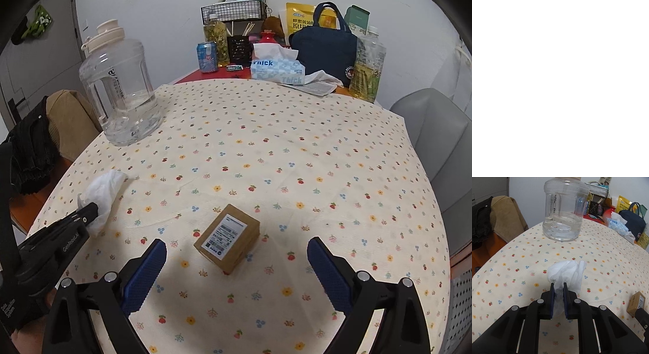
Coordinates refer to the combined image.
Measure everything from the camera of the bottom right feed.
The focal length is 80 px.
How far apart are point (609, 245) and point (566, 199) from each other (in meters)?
0.214

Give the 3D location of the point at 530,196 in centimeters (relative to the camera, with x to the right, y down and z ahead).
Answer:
(-39.6, -93.4, 79.5)

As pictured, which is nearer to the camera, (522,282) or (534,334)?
(534,334)

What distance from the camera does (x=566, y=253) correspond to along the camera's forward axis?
0.653 feet

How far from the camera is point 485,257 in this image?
344 millimetres

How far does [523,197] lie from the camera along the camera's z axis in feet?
2.695

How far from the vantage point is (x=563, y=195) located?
0.461ft

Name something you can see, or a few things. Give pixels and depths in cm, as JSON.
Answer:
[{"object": "crumpled tissue", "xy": [567, 272], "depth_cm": 13.2}]

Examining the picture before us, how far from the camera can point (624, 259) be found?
0.220 meters

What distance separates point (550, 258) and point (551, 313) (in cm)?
12.9

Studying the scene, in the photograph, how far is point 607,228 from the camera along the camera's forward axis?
36.7cm

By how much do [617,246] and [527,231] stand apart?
0.342m

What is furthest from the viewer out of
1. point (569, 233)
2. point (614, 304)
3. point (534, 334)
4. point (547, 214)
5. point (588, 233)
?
point (588, 233)

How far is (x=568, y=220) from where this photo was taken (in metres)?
0.195

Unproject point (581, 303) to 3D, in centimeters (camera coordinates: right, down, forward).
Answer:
(2.1, 3.7, 7.6)

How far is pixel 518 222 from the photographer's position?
1.031 ft

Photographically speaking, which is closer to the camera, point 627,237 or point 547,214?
point 547,214

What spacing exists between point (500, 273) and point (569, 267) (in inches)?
5.35
